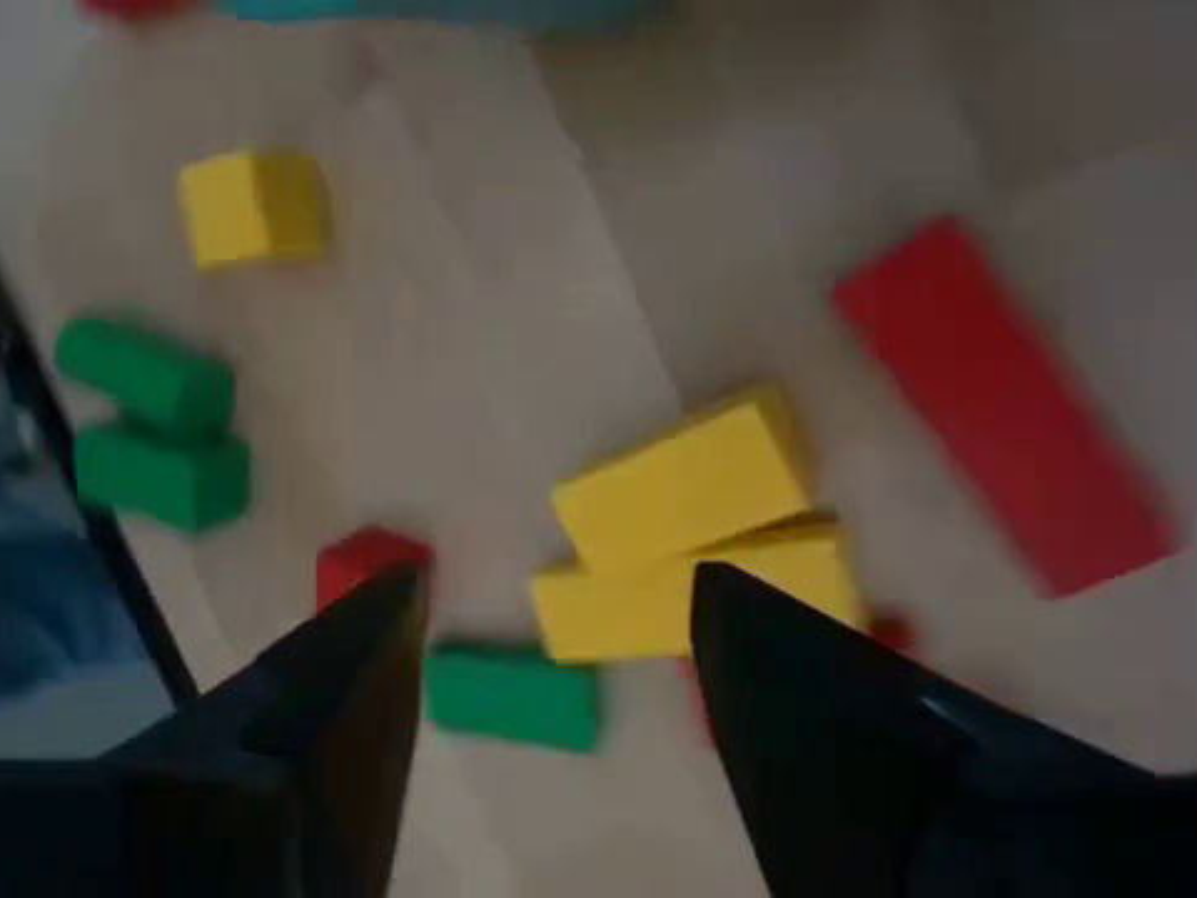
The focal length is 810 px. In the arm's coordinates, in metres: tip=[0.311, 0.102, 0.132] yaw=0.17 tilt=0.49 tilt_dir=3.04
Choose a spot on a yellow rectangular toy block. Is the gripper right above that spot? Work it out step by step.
Yellow rectangular toy block: at (711, 482)
Spot straight below the gripper: (716, 443)
Error right in the image ≈ -0.001 m
Error up in the image ≈ -0.010 m
Image right, in the arm's axes = (cos(yaw), sin(yaw)) = (cos(0.17), sin(0.17)) = (0.986, 0.169)
Image up, in the arm's axes = (-sin(yaw), cos(yaw)) = (-0.169, 0.986)
Move = error right · image right + error up · image up = -0.001 · (0.986, 0.169) + (-0.010) · (-0.169, 0.986) = (0.001, -0.010) m
New position = tip + move = (0.311, 0.102) + (0.001, -0.010) = (0.312, 0.092) m
Length of the move = √(0.001² + (-0.010)²) = 0.010 m
Lined up (within 0.02 m)? 0.010 < 0.02, so yes
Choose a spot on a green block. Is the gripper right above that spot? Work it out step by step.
Green block: at (502, 694)
Spot straight below the gripper: (716, 443)
Error right in the image ≈ -0.065 m
Error up in the image ≈ -0.093 m
Image right, in the arm's axes = (cos(yaw), sin(yaw)) = (cos(0.17), sin(0.17)) = (0.986, 0.169)
Image up, in the arm's axes = (-sin(yaw), cos(yaw)) = (-0.169, 0.986)
Move = error right · image right + error up · image up = -0.065 · (0.986, 0.169) + (-0.093) · (-0.169, 0.986) = (-0.048, -0.103) m
New position = tip + move = (0.311, 0.102) + (-0.048, -0.103) = (0.263, -0.001) m
Length of the move = √((-0.048)² + (-0.103)²) = 0.114 m
Lined up (within 0.02 m)? 0.114 ≥ 0.02, so no
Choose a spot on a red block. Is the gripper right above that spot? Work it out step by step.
Red block: at (928, 308)
Spot straight below the gripper: (716, 443)
Error right in the image ≈ 0.043 m
Error up in the image ≈ 0.033 m
Image right, in the arm's axes = (cos(yaw), sin(yaw)) = (cos(0.17), sin(0.17)) = (0.986, 0.169)
Image up, in the arm's axes = (-sin(yaw), cos(yaw)) = (-0.169, 0.986)
Move = error right · image right + error up · image up = 0.043 · (0.986, 0.169) + 0.033 · (-0.169, 0.986) = (0.037, 0.040) m
New position = tip + move = (0.311, 0.102) + (0.037, 0.040) = (0.348, 0.142) m
Length of the move = √(0.037² + 0.040²) = 0.054 m
Lined up (within 0.02 m)? 0.054 ≥ 0.02, so no
